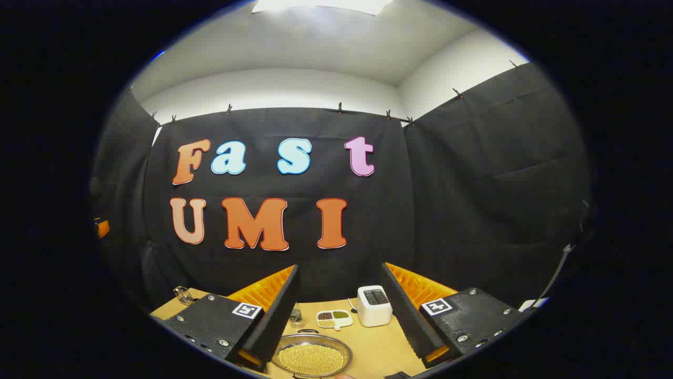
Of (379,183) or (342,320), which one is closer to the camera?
(342,320)

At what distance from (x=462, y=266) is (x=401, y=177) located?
2.339ft

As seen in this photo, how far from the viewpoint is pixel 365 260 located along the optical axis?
903 millimetres

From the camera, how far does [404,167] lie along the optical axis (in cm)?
102.7

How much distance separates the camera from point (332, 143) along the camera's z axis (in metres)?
0.937

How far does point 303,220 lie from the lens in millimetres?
831

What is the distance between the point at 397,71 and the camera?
155.5 cm

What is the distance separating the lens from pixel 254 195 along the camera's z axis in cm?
78.1

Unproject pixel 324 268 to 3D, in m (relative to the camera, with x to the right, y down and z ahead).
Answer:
(-0.064, 0.465, 0.830)

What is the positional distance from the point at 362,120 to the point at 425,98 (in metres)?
1.115

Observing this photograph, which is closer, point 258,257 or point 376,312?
point 376,312

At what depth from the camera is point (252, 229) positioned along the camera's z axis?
2.453 feet

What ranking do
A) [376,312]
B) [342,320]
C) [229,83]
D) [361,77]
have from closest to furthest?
[376,312]
[342,320]
[229,83]
[361,77]

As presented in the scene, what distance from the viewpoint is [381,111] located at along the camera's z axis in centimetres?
180.0

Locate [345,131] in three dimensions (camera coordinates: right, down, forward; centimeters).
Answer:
(5.7, -43.3, 97.7)

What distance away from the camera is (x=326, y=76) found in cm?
169.0

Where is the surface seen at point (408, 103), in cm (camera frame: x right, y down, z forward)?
(91.1, -128.4, 171.6)

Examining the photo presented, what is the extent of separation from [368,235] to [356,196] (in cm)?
26.8

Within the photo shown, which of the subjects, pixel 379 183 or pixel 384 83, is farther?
pixel 384 83

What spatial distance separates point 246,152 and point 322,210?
556 millimetres

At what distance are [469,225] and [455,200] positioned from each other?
0.176m

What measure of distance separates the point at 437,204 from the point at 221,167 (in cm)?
123.1

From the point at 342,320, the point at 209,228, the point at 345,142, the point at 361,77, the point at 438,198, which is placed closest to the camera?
the point at 342,320
